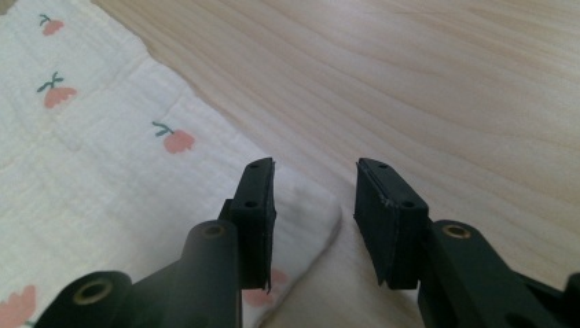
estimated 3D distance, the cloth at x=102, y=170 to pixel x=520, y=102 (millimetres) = 188
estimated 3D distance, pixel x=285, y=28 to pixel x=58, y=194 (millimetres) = 141
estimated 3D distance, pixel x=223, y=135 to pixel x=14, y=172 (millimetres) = 105
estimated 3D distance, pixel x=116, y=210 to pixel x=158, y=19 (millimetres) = 128
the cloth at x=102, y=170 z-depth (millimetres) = 138
